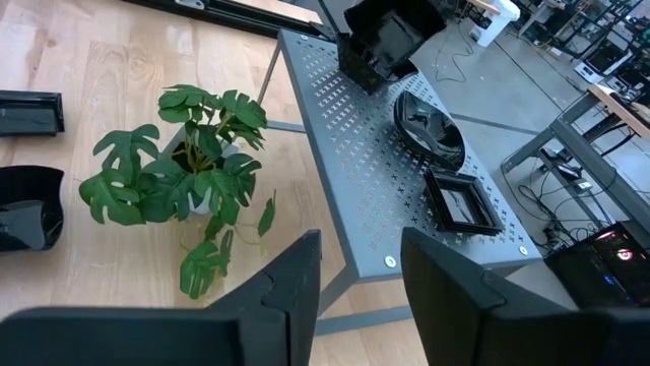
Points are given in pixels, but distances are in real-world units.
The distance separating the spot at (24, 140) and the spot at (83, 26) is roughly 230 millimetres.
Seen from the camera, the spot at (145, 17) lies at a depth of 548 millimetres.
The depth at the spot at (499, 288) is 65 millimetres.
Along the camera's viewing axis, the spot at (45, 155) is 341 millimetres out.
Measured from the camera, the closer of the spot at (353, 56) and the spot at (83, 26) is the spot at (353, 56).
